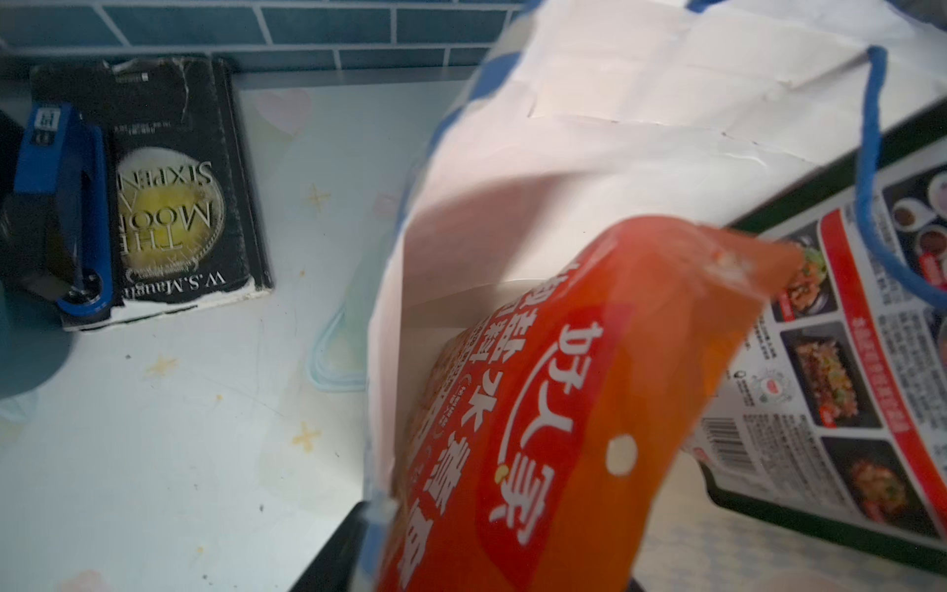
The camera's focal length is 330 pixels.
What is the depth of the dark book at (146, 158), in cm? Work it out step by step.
Real size: about 21.6 cm
Opposite edges: (132, 60), (170, 312)
Size in the image = sqrt((170 - 132)^2 + (312 - 60)^2) = 255 px
Depth = focal length * real size / size in the image = 330 * 21.6 / 255 = 28.0 cm
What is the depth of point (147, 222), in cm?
27.9
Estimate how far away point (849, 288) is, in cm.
14.0
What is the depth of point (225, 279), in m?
0.284
